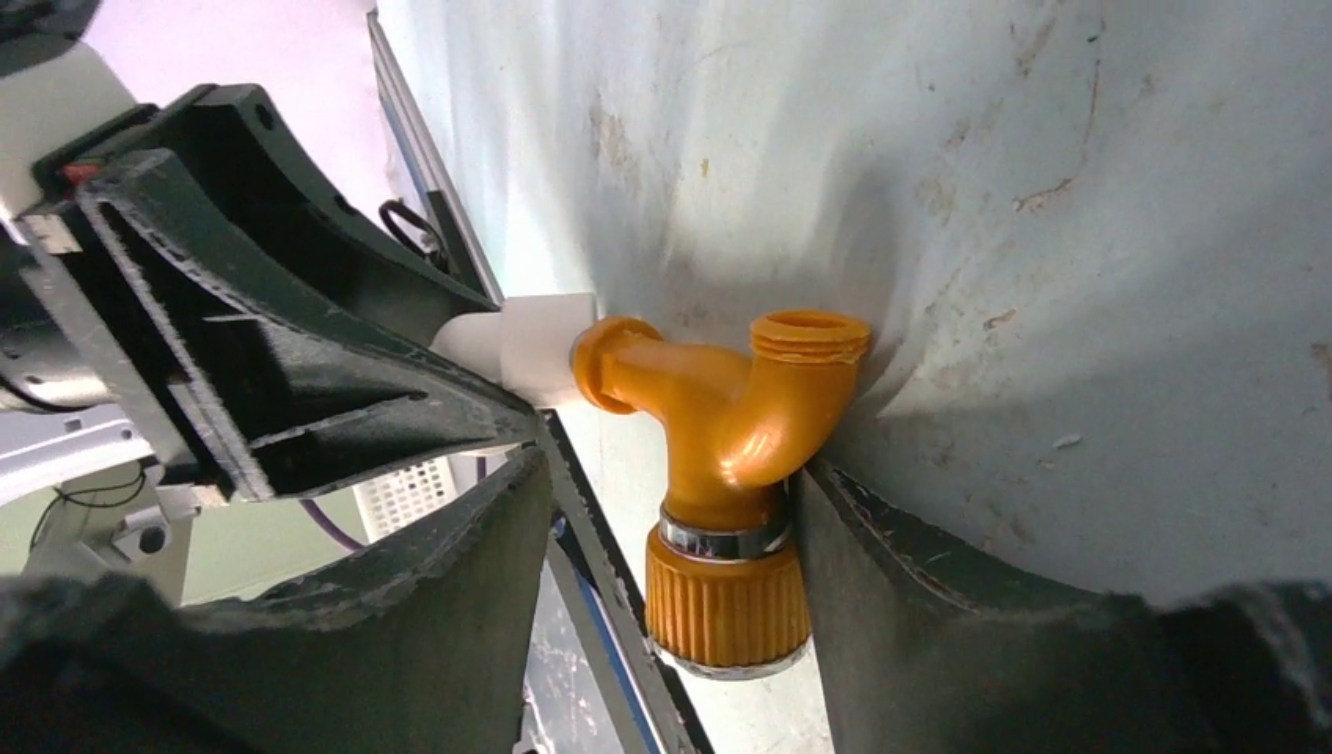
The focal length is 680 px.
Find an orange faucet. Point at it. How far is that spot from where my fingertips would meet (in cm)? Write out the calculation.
Where the fingertips would meet: pixel (668, 459), depth ≈ 14.9 cm
Orange faucet: pixel (746, 412), depth ≈ 12.8 cm
Forward = object depth - fingertip depth = 12.8 - 14.9 = -2.1 cm
Right of the fingertips ≈ 1.5 cm
Down from the fingertips ≈ -1.1 cm
Straight-line distance = √(forward² + right² + down²) = √((-2.1)² + 1.5² + (-1.1)²) = 2.8 cm
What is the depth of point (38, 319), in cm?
17.1
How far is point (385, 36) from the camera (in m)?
0.510
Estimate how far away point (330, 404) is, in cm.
19.7
